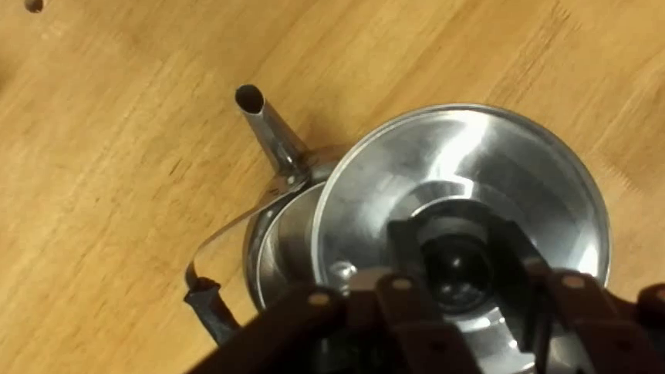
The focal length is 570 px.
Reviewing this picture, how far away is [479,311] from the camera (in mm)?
165

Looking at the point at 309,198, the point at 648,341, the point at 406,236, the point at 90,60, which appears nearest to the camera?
the point at 648,341

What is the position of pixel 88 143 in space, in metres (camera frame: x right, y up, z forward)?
(-0.136, 0.024, 0.323)

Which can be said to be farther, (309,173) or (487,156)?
(309,173)

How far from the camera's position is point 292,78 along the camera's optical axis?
1.063 feet

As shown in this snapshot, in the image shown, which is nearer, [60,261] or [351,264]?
[351,264]

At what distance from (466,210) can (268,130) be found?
0.123m

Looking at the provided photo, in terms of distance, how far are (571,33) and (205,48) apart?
8.31 inches

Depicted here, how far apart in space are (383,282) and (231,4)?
9.19 inches

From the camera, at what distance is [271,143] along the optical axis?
27.3 centimetres

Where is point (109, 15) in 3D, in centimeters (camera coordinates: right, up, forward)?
(-11.9, 9.2, 31.2)

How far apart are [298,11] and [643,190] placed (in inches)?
9.40

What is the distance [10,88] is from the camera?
316 millimetres

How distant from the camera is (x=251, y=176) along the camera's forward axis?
333mm

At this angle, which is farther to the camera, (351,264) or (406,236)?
(351,264)

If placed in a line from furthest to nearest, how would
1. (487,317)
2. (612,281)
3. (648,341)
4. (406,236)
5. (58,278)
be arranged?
(612,281)
(58,278)
(487,317)
(406,236)
(648,341)

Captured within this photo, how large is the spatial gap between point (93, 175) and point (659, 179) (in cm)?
34.2

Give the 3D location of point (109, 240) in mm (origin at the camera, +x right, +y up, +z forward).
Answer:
(-129, -31, 334)

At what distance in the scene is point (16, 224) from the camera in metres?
0.329

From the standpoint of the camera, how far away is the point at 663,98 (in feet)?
1.112

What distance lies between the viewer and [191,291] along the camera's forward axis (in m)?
0.280

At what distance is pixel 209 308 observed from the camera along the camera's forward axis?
10.91 inches

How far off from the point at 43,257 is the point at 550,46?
0.319 meters
